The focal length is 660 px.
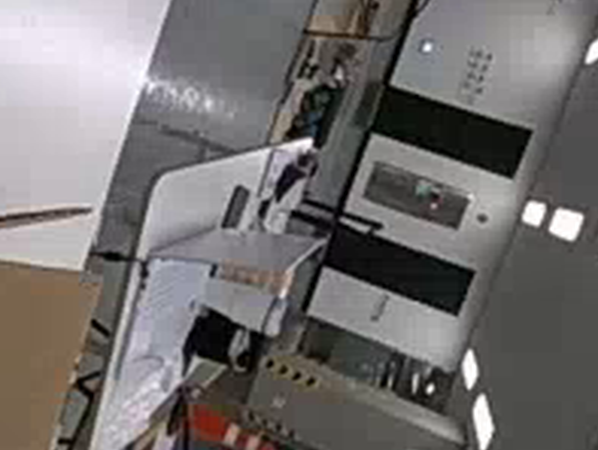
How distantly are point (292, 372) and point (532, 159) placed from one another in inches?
184.45

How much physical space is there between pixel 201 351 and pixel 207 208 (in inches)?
17.84

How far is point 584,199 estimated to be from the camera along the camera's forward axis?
22.975 feet

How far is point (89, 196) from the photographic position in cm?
58.4

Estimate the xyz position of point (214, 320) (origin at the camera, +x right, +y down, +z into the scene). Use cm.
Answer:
(-20.5, 22.7, 154.9)

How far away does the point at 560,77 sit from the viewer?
9509 mm

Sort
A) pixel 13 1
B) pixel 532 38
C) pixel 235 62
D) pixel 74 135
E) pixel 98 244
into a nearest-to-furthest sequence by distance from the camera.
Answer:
pixel 13 1
pixel 74 135
pixel 98 244
pixel 235 62
pixel 532 38

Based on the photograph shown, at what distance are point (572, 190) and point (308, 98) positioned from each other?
156.80 inches

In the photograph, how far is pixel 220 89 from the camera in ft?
10.876

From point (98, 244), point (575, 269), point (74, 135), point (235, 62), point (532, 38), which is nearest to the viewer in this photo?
point (74, 135)

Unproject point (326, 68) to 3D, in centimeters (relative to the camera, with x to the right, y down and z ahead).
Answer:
(19.8, -122.0, 516.8)

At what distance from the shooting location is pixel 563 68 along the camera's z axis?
949.6 cm

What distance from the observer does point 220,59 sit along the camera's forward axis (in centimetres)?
317.6

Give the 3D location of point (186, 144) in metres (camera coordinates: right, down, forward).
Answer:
(-0.549, -0.389, 3.146)

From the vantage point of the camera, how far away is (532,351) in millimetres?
6631

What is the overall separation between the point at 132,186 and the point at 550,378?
4.374 m

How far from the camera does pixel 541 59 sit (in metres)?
9.538

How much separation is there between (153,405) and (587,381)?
431.4cm

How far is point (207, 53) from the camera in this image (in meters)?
3.013

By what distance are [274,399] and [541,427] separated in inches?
135.99

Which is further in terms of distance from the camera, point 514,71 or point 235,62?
point 514,71

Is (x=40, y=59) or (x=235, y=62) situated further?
(x=235, y=62)

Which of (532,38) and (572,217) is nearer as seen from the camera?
(572,217)
